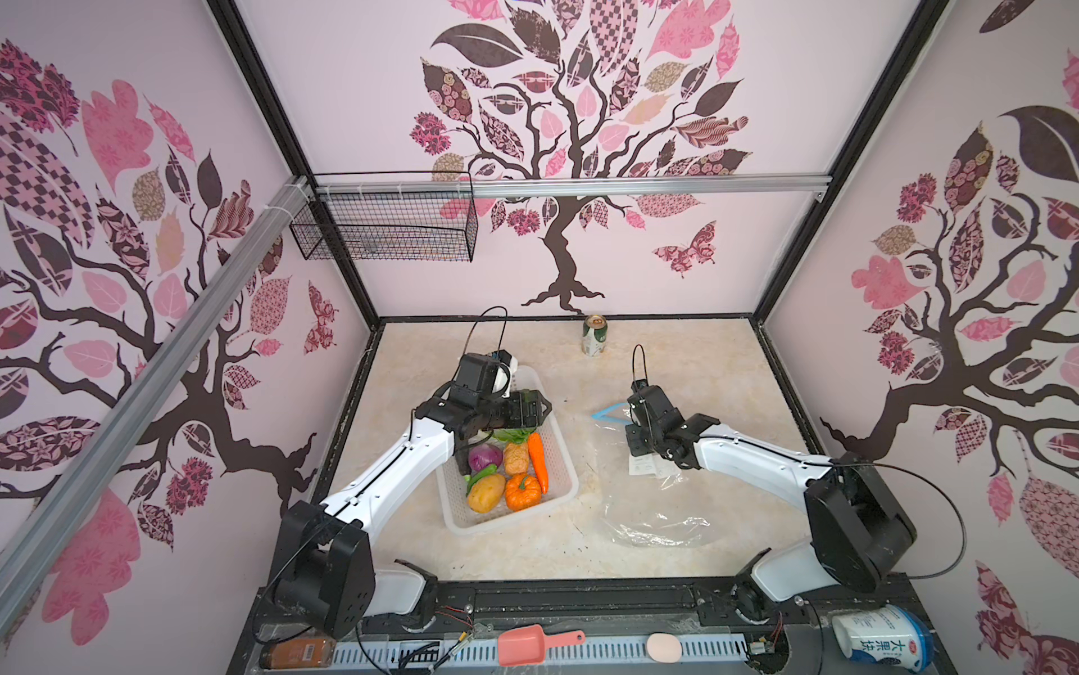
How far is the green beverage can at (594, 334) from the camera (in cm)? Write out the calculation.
Edges: (591, 356), (597, 313)
Actual size ≈ 12.3 cm
Apparent size = √((597 - 591)² + (356 - 313)²) = 43 px
Focal length ≈ 410 px
Depth = focal length × actual size / apparent size = 410 × 12.3 / 43 = 117.3 cm
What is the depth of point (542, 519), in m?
0.867
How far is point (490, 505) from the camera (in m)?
0.840
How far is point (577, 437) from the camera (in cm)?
99.2
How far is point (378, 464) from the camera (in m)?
0.501
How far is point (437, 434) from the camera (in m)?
0.561
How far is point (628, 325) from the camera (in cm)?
122.8
